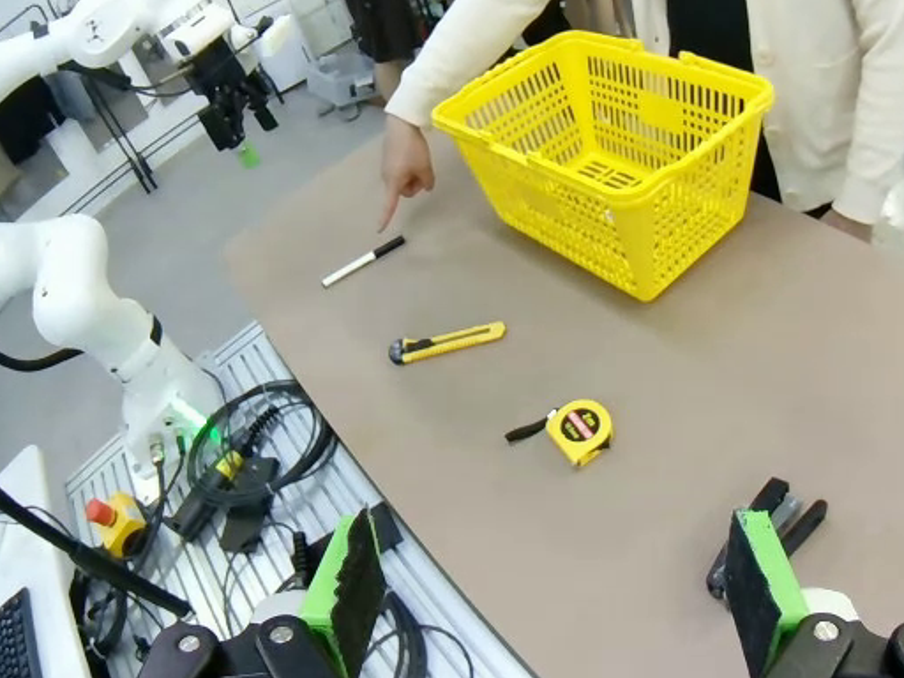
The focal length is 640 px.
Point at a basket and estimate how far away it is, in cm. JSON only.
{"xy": [610, 150], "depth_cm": 91.0}
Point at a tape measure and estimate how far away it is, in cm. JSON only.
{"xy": [578, 426], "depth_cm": 61.7}
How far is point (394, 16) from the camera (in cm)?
243.3
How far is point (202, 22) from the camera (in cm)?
60.0
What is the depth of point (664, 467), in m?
0.584
